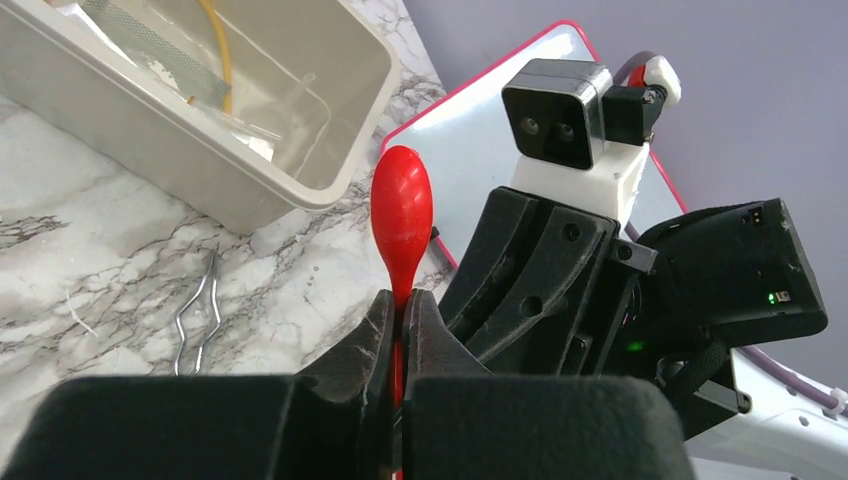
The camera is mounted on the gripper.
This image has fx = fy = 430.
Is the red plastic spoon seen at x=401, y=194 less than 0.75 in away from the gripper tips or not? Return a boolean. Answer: False
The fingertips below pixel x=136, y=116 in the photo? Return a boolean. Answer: True
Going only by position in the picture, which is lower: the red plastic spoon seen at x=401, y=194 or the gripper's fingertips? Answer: The gripper's fingertips
